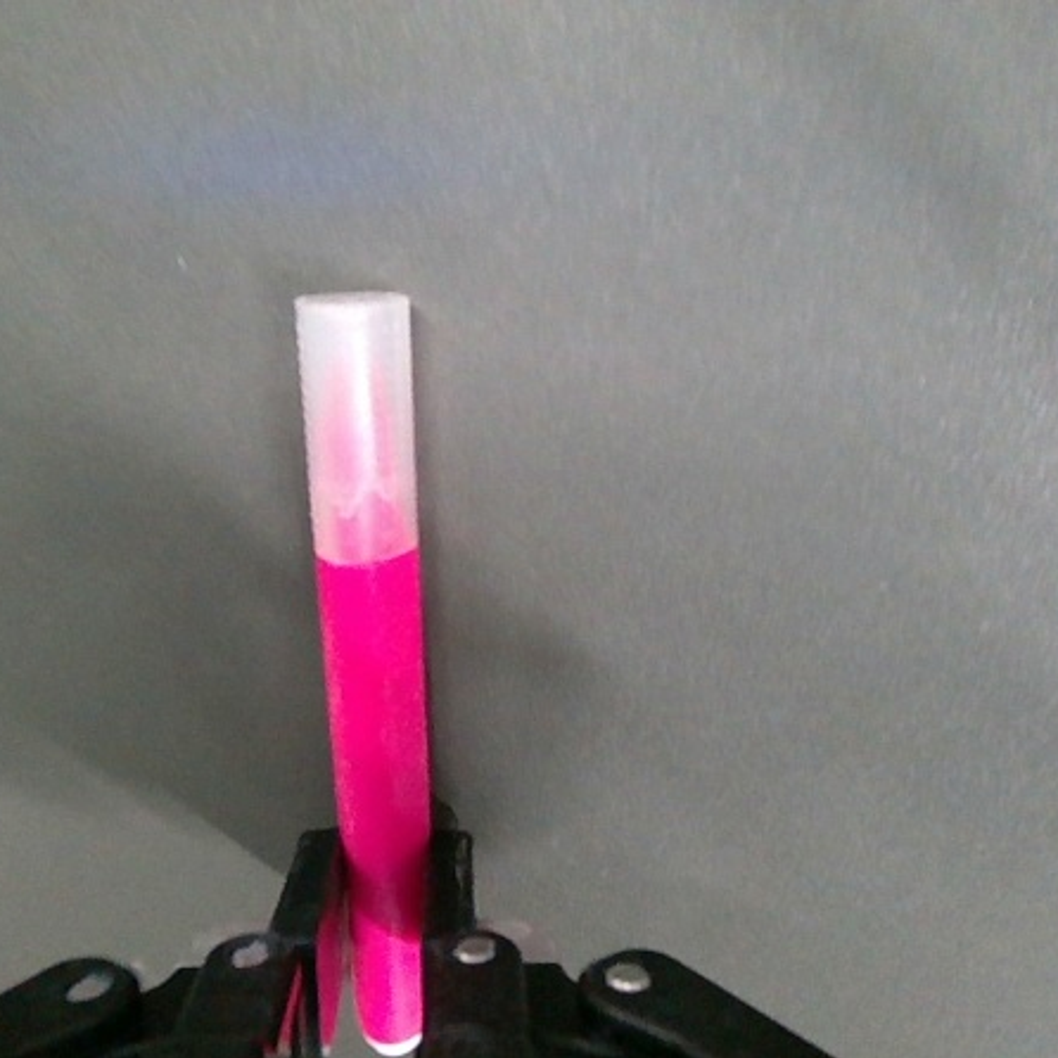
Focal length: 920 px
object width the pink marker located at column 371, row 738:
0.6 inches
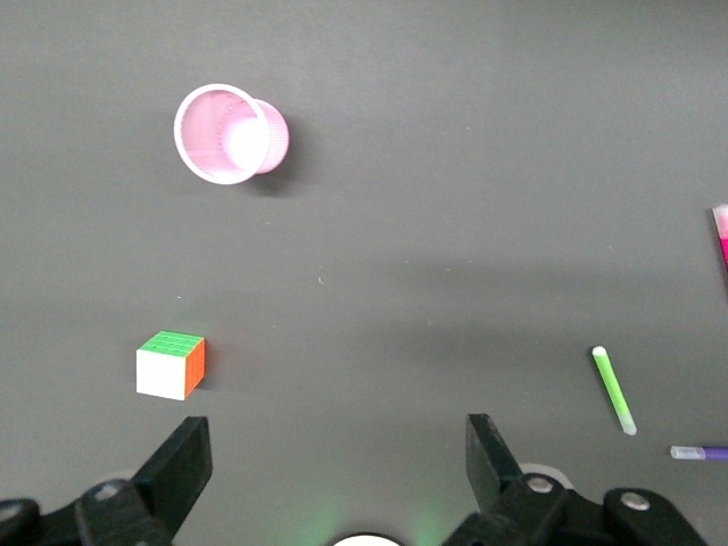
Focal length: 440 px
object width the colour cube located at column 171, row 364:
3.4 inches
